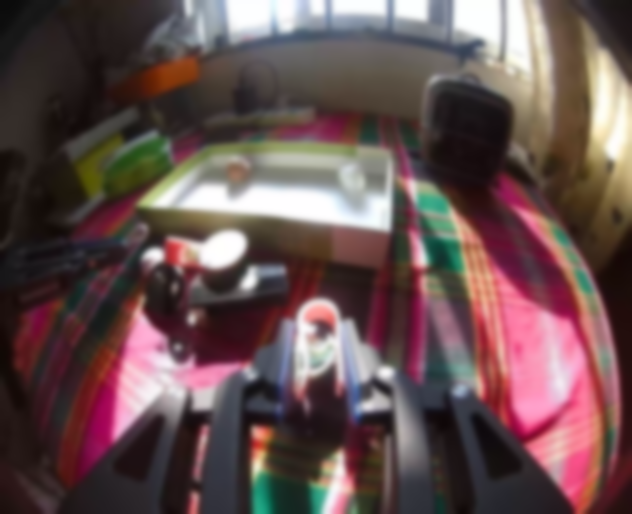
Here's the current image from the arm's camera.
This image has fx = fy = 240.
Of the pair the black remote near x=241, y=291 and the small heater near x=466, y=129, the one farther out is the small heater.
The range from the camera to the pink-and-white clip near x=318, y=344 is 12.0 cm.
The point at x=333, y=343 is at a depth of 11.6 cm.
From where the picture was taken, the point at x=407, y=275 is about 16.8 cm away.
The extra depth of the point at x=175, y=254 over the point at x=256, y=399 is 7.7 cm.
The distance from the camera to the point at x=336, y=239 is 16.1 cm.
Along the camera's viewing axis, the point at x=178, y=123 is 50.0 cm out.
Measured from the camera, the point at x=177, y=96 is 45.2 cm away.
